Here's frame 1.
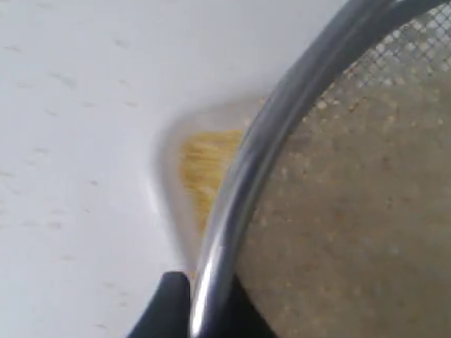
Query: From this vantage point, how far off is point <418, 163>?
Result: I'd say 14.0 cm.
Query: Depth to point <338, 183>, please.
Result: Maybe 13.4 cm.
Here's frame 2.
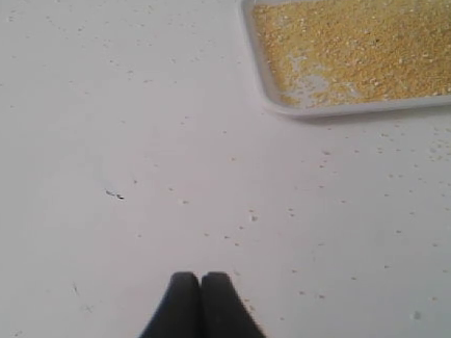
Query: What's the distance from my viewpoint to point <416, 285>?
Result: It's roughly 27.3 cm from the lens.
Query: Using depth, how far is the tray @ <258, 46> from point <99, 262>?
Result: I'd say 24.0 cm.
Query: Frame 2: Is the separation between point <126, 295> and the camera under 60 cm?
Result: yes
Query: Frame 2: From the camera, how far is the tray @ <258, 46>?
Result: Maybe 43.8 cm.
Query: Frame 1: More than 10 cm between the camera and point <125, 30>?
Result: yes
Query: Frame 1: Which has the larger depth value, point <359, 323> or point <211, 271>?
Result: Point <359, 323> is further.
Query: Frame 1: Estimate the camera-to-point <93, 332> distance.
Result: The depth is 20.9 cm.
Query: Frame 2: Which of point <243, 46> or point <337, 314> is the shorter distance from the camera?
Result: The nearer one is point <337, 314>.
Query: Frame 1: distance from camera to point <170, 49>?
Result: Looks like 21.7 cm.
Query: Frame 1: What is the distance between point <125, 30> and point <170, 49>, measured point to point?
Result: Straight line: 2.1 cm.
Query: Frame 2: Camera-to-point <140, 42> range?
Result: Somewhere near 45.9 cm.
